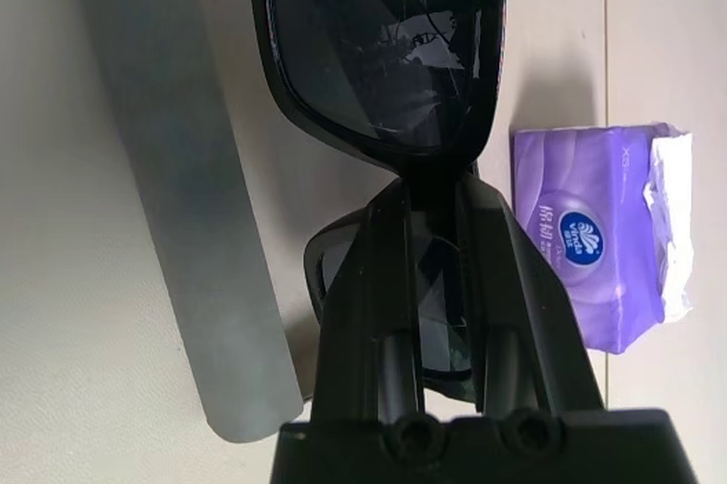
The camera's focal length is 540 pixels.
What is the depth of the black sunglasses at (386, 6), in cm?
11.3
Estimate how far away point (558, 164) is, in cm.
29.4
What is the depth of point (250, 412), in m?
0.162
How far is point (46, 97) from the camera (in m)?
0.146
